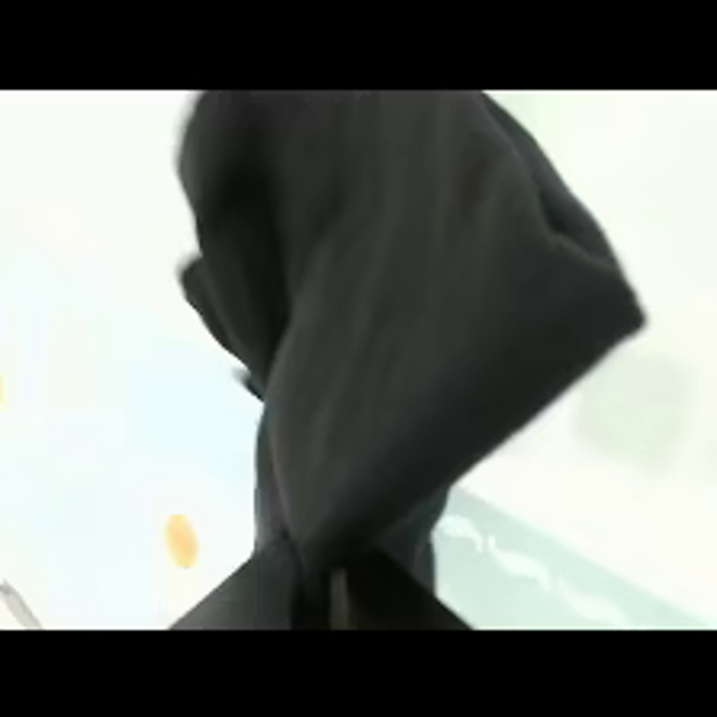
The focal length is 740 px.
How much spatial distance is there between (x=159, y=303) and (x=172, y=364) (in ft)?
0.147

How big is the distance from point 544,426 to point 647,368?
0.051 metres

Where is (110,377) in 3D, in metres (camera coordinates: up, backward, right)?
(-0.015, -0.570, -0.195)

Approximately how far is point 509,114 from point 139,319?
32.4 cm

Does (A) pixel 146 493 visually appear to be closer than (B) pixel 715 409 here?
No

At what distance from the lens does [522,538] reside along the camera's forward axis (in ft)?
1.067

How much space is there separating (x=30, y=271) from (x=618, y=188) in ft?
1.788

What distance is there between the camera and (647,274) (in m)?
0.275

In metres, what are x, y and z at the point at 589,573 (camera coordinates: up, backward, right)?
(-0.089, -0.305, 0.095)

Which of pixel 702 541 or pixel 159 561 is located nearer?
pixel 702 541

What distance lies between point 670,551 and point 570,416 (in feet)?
0.204

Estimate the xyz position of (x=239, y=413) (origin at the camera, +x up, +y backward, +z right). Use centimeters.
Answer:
(-3.5, -46.1, -7.5)

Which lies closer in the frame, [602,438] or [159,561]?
[602,438]

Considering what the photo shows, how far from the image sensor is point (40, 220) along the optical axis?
25.14 inches

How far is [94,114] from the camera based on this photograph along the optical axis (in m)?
0.561

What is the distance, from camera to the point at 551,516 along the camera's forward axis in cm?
31.4

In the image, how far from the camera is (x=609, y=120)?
28.3 centimetres

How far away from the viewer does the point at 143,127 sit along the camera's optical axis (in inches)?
20.25

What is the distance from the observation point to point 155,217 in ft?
1.676

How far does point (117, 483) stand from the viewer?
0.575 metres

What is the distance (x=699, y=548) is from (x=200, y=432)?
0.317 m
